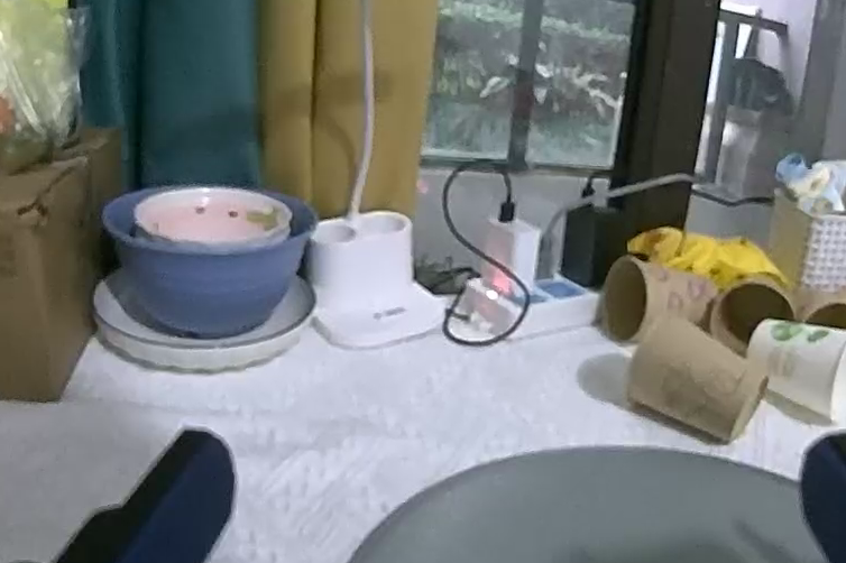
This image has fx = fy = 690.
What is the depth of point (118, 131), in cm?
51.5
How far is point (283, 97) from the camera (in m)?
0.520
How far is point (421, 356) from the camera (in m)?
0.520
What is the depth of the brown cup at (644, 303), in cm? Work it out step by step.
Actual size ≈ 9.4 cm
Opposite edges: (602, 291), (705, 322)
Size in the image = √((705 − 602)² + (322 − 291)²) = 108 px
Depth = focal length × actual size ÷ size in the image = 690 × 9.4 ÷ 108 = 60.1 cm
